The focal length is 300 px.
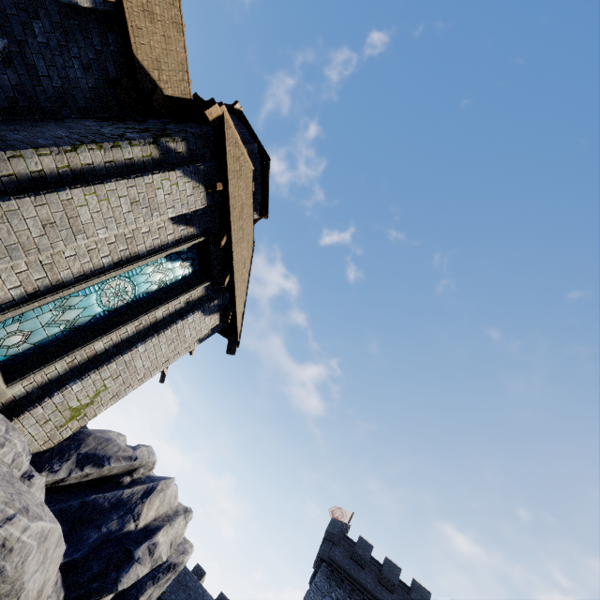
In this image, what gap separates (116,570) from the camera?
6543 millimetres

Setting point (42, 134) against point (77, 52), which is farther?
point (77, 52)

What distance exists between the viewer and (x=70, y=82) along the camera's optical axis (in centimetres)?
688

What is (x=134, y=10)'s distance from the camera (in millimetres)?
7133

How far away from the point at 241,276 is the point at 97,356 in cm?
471

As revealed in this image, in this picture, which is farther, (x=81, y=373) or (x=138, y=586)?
(x=138, y=586)

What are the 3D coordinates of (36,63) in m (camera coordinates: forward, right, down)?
(6.32, -5.56, -4.98)

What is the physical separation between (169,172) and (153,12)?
537 centimetres

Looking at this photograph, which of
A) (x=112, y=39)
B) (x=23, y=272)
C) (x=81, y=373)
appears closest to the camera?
(x=23, y=272)

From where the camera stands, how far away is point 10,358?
18.3ft

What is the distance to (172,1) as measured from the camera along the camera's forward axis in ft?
29.3

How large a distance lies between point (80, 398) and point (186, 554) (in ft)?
19.4

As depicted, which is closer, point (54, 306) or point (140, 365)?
point (54, 306)

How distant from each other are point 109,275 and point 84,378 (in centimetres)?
238

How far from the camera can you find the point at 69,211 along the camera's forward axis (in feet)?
16.8

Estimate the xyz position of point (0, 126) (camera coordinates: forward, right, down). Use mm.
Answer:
(5660, -5651, -3281)

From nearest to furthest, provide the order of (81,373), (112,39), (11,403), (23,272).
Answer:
(23,272) < (11,403) < (81,373) < (112,39)

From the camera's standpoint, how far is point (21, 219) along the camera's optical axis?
462 centimetres

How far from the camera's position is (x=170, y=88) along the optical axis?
30.2ft

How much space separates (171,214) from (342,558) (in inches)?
1246

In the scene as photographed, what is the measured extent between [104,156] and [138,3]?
16.4 ft

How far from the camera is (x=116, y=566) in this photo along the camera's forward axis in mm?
6602

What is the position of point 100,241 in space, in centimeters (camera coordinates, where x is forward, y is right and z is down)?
(591, -392, -115)
